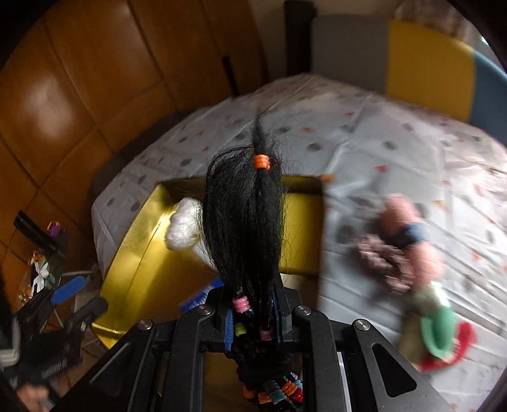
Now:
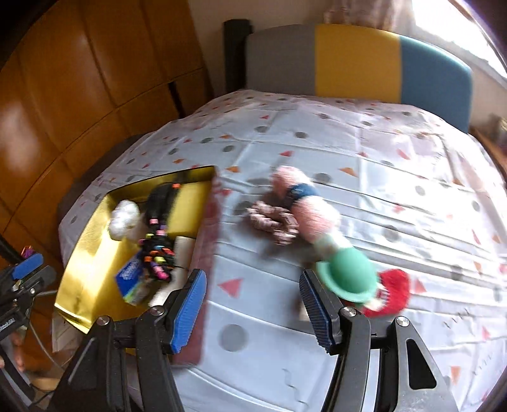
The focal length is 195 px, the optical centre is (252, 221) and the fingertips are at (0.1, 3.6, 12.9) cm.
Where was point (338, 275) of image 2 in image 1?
[437, 334]
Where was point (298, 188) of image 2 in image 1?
[412, 229]
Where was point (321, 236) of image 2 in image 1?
[427, 290]
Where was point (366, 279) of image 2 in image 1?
[451, 336]
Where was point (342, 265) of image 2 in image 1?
[442, 325]
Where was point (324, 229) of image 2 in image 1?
[431, 282]
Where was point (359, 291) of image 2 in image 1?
[444, 346]
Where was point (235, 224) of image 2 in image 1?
[339, 255]
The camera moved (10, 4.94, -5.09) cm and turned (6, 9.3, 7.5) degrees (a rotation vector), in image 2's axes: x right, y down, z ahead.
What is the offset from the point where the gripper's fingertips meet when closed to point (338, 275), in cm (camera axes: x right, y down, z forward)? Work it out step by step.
In image 1: (437, 334)
Lens distortion: too large to triangulate
Depth ≈ 17.0 cm
Right of the camera ≈ 8.4 cm
Down from the camera ≈ 5.2 cm
Offset = (right, down, depth) - fingertips = (8.4, 5.2, 17.0) - (0.1, 3.6, 12.9) = (8.3, 1.6, 4.1) cm
Between the fingers? no
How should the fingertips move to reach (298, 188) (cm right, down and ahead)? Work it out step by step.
In image 1: (412, 229)
Lens distortion: too large to triangulate
Depth ≈ 25.2 cm
Right of the camera ≈ 6.1 cm
Down from the camera ≈ -4.4 cm
Offset = (right, down, depth) - fingertips = (6.1, -4.4, 25.2) - (0.1, 3.6, 12.9) = (6.0, -8.0, 12.3) cm
Between the fingers? no
